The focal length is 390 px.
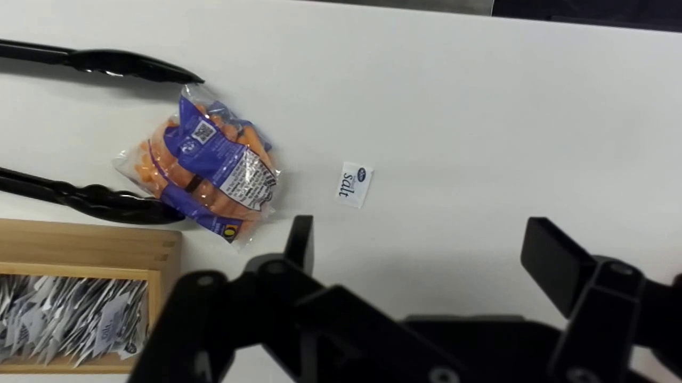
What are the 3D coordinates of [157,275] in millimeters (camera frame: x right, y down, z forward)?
(-125, 56, 265)

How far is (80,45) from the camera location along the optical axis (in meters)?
0.261

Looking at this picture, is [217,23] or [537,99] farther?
[537,99]

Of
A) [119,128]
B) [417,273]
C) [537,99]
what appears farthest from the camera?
[417,273]

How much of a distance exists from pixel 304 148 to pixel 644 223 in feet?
1.150

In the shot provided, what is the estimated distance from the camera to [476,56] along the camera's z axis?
1.002 feet

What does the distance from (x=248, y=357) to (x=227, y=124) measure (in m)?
0.231

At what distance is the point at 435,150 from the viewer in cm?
33.0

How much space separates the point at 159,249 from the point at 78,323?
68 millimetres

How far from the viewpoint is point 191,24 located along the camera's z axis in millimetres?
267

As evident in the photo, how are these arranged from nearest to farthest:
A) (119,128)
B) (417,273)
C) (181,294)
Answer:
(181,294) < (119,128) < (417,273)

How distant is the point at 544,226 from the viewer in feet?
0.476

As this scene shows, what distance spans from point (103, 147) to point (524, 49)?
0.330 meters

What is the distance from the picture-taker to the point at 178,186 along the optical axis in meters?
0.273

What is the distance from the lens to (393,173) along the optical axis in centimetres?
33.1

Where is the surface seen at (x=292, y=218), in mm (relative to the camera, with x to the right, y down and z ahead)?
(-43, 22, 332)

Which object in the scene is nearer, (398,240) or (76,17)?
(76,17)

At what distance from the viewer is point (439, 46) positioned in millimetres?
298

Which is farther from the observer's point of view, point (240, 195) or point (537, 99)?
point (537, 99)

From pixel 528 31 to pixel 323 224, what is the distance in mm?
225

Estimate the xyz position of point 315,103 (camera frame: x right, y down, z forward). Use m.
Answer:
(-0.021, -0.069, 0.300)

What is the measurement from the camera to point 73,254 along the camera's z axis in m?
0.265

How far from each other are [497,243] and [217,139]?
0.271 meters
